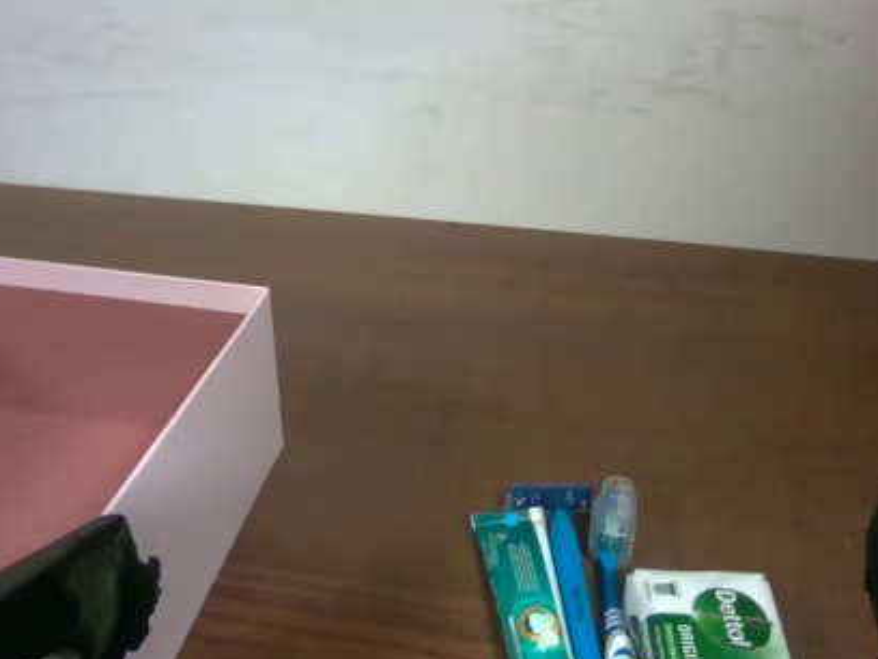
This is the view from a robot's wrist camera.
Pushing the toothpaste tube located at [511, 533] away from the green Dettol soap pack: right or left, camera view?
Answer: left
Is the toothpaste tube's pixel column index in the image lower than the green Dettol soap pack's?
Answer: yes
